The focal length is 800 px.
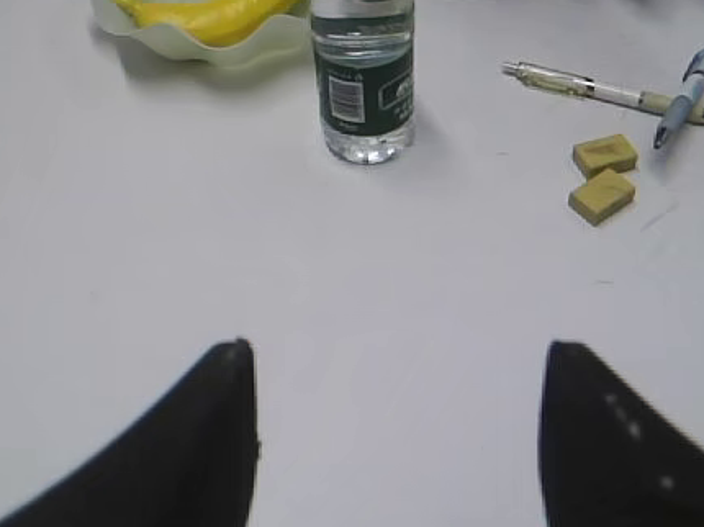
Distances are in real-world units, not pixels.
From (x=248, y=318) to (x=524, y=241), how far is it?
0.514ft

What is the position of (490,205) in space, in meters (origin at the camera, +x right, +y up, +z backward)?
(0.080, 0.034, -0.463)

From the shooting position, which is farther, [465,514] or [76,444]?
[76,444]

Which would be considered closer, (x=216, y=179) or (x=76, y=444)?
(x=76, y=444)

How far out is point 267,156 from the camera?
499 millimetres

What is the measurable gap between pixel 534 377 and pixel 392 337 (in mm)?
72

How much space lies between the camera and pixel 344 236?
0.46 m

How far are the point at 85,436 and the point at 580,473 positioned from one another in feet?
1.08

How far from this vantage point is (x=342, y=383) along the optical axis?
399 millimetres

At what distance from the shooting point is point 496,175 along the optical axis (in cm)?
47.7

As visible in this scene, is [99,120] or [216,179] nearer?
[216,179]

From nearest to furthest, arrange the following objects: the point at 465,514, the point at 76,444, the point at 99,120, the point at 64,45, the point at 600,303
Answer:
1. the point at 465,514
2. the point at 76,444
3. the point at 600,303
4. the point at 99,120
5. the point at 64,45

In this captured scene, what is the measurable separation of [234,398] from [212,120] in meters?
0.44

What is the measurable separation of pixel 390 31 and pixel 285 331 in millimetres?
166

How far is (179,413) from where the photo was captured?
0.316 feet

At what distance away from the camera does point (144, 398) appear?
40.0 cm

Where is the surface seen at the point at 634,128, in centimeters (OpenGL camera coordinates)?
(17.7, 8.4, -49.5)

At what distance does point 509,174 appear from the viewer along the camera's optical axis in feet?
1.57

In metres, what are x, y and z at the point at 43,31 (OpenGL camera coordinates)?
(-0.227, 0.171, -0.591)

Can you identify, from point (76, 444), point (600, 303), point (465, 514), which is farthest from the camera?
point (600, 303)

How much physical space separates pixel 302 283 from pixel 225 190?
8.7 centimetres

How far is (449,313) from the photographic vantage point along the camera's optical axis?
0.42m

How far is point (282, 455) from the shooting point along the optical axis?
0.38m
